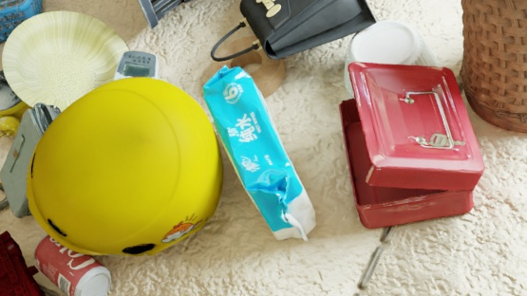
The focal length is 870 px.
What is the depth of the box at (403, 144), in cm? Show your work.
Endpoints: (411, 65), (411, 223)
Real size ≈ 17.4 cm
Apparent size = 223 - 65 = 158 px
Depth = focal length × real size / apparent size = 870 × 17.4 / 158 = 95.8 cm
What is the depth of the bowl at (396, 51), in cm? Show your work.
Endpoints: (345, 90), (434, 56)
Real size ≈ 11.5 cm
Apparent size = √((434 - 345)² + (90 - 56)²) = 95 px
Depth = focal length × real size / apparent size = 870 × 11.5 / 95 = 105.3 cm
